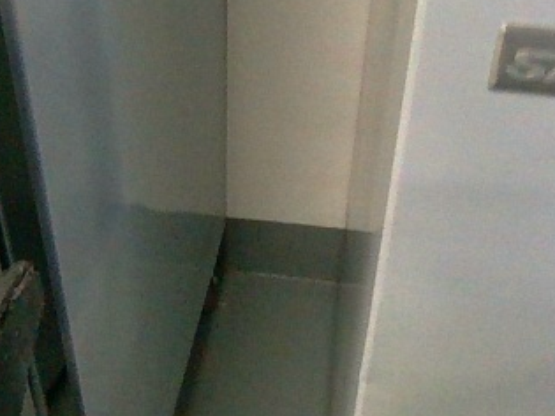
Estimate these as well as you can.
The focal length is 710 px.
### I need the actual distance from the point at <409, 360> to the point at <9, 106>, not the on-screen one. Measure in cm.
22.3 cm.

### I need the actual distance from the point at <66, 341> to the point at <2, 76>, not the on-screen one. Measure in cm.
19.1 cm.

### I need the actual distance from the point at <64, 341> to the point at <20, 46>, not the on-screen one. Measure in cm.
19.8 cm.

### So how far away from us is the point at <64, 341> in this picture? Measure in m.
0.432 m.

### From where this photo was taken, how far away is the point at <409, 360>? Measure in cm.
34.6 cm.

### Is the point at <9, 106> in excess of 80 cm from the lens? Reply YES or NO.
NO.

